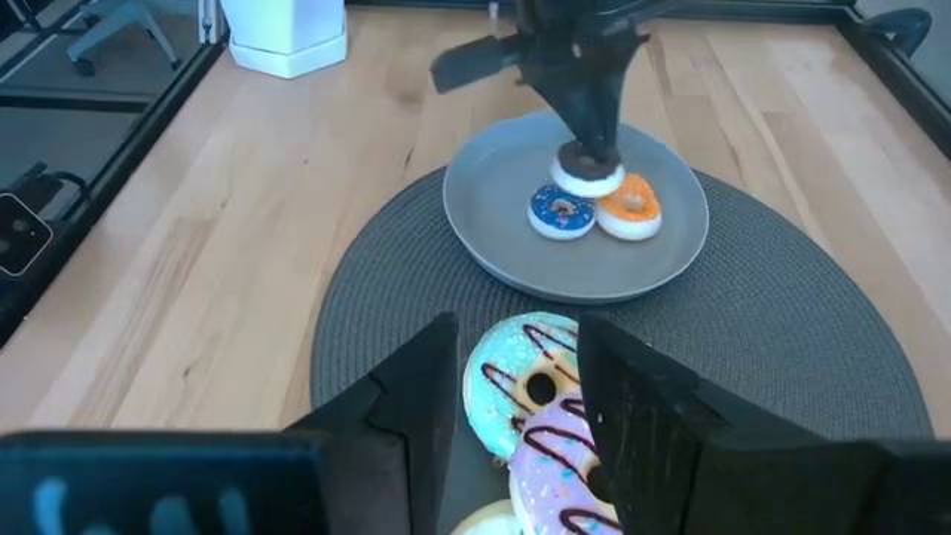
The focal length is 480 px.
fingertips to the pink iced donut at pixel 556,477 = Right 2.2 cm / down 9.1 cm / forward 5.5 cm
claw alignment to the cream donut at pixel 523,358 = Right 1.4 cm / down 7.5 cm
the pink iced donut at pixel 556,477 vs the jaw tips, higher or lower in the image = Lower
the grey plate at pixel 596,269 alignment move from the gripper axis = Right 7.3 cm / down 6.2 cm
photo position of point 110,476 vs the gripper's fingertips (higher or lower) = Lower
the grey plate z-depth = 33.4 cm
